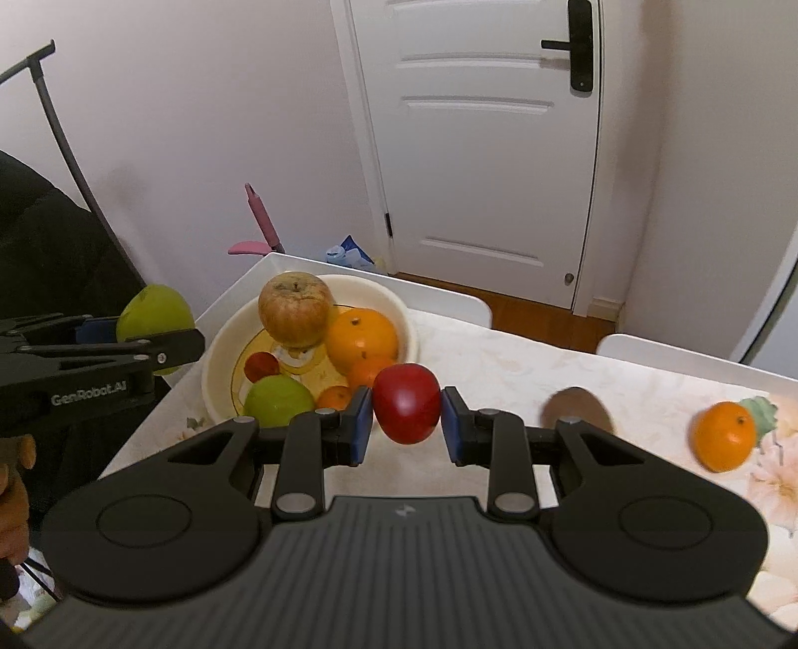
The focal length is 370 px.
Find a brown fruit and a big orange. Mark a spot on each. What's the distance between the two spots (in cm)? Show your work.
Brown fruit: pixel (295, 303), depth ≈ 31.5 cm
Big orange: pixel (358, 334), depth ≈ 29.7 cm
Difference in the image plane ≈ 6.4 cm
Depth difference = 31.5 − 29.7 = 1.8 cm
Distance = √(difference in the image plane² + depth difference²) = √(6.4² + 1.8²) = 6.6 cm
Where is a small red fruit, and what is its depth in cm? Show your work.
Position in the image: (405, 397)
Edge pixels: (406, 363), (406, 444)
Apparent size = 444 − 363 = 81 px
True size ≈ 3.1 cm
Distance from the camera = focal length × true size ÷ apparent size = 370 × 3.1 ÷ 81 = 14.2 cm
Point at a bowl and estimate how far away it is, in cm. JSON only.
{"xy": [350, 291], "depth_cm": 38.2}
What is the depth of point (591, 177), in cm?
98.1
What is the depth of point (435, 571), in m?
0.04
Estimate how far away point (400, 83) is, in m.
1.06
